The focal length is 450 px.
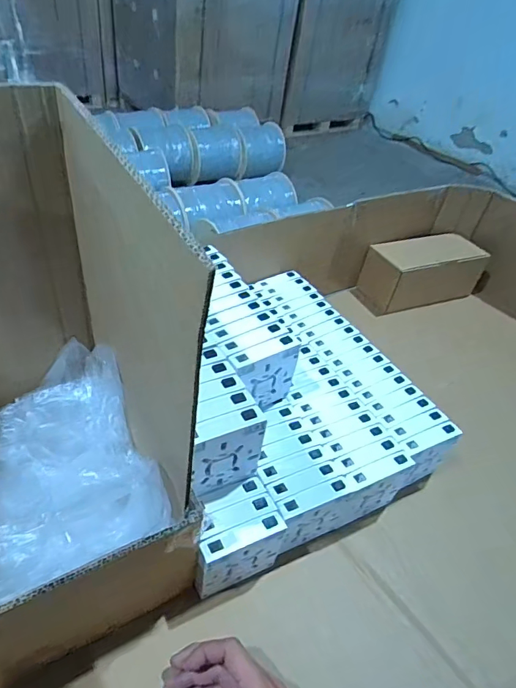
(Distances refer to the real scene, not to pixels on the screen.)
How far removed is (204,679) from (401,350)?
59.9 centimetres

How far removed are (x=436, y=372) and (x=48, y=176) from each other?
2.050 ft

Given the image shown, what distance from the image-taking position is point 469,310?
70.3cm

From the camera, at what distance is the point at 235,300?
20.98 inches

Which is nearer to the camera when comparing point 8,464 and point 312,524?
point 8,464

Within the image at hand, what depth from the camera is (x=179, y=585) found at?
0.424 meters

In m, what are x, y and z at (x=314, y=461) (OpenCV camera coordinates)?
(0.060, 0.128, 0.483)

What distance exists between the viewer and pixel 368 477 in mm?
476

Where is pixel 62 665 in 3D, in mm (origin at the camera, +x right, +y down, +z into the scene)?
(-174, 286, 364)

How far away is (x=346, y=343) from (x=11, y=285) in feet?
1.401

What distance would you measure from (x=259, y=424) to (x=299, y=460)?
10.0 centimetres

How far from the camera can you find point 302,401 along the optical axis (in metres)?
0.547

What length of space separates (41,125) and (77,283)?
160 millimetres

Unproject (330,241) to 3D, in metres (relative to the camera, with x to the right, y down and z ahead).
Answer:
(0.123, -0.175, 0.807)

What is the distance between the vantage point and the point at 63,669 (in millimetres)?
364

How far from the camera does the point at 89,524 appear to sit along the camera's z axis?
0.374m

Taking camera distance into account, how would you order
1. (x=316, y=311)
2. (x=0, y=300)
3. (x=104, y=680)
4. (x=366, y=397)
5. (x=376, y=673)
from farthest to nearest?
1. (x=316, y=311)
2. (x=366, y=397)
3. (x=0, y=300)
4. (x=376, y=673)
5. (x=104, y=680)

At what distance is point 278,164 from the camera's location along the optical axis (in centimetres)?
279.5

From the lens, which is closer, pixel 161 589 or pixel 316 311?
pixel 161 589

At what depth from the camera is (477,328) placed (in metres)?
0.695

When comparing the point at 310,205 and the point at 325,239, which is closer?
the point at 325,239

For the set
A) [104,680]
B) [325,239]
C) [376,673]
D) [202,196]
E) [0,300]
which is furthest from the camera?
[202,196]

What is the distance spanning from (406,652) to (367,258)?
0.631m
